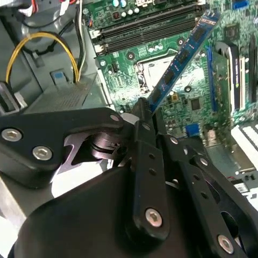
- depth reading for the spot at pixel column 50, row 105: 27 cm
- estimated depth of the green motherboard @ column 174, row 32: 30 cm
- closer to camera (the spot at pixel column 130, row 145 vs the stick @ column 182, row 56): The spot at pixel column 130, row 145
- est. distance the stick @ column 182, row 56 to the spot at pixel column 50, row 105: 18 cm
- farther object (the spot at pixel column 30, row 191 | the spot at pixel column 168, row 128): The spot at pixel column 168, row 128
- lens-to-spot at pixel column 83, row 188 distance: 7 cm
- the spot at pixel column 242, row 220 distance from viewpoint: 9 cm
